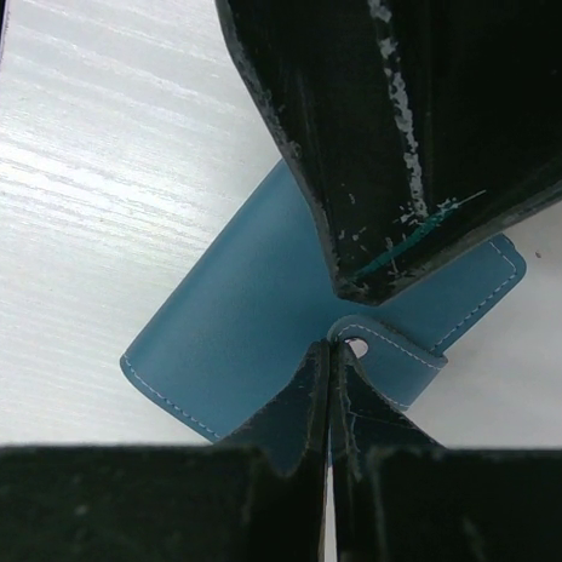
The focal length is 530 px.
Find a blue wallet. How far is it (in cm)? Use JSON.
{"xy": [211, 360], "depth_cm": 15.5}
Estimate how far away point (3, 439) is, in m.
0.17
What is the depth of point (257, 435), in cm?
8.2
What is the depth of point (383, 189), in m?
0.10
